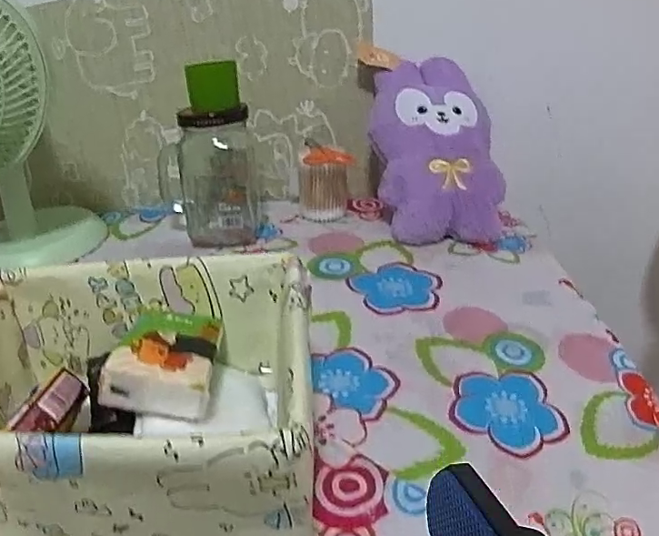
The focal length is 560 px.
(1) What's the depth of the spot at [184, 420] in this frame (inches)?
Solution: 10.3 in
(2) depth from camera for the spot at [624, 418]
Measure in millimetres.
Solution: 327 mm
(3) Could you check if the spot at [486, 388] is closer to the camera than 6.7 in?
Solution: no
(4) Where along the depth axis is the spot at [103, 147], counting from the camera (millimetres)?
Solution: 650 mm
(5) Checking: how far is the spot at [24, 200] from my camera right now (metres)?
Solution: 0.552 m
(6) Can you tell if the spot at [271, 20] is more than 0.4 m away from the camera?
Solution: yes
